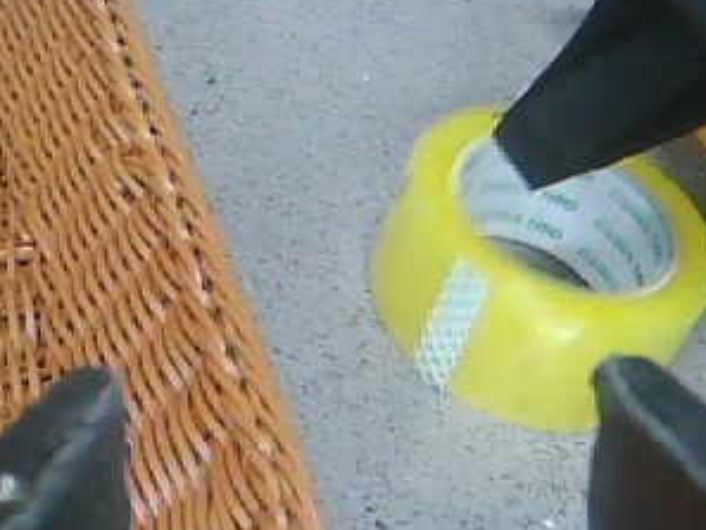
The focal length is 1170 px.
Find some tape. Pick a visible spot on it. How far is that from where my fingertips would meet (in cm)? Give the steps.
Where the fingertips would meet: at (354, 499), depth ~ 11.6 cm
Tape: at (502, 331), depth ~ 35.9 cm
Forward = object depth - fingertip depth = 35.9 - 11.6 = 24.3 cm
Right of the fingertips ~ 4.5 cm
Down from the fingertips ~ 1.8 cm
Straight-line distance = sqrt(forward**2 + right**2 + down**2) = sqrt(24.3**2 + 4.5**2 + 1.8**2) = 24.8 cm
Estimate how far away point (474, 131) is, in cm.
41.6
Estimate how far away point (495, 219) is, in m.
0.442
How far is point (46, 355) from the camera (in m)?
0.333
